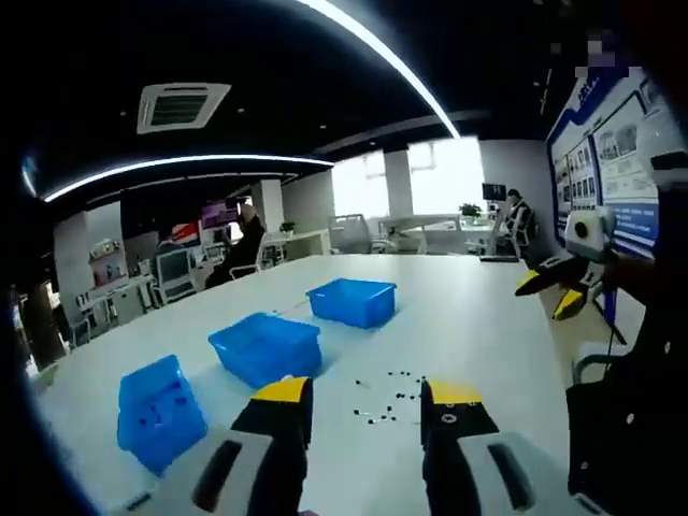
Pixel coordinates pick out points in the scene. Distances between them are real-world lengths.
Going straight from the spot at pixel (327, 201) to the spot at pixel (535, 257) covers 4.79 metres.
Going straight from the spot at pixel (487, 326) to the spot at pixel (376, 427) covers 0.27 metres.
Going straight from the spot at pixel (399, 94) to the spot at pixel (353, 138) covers 1.57 metres.
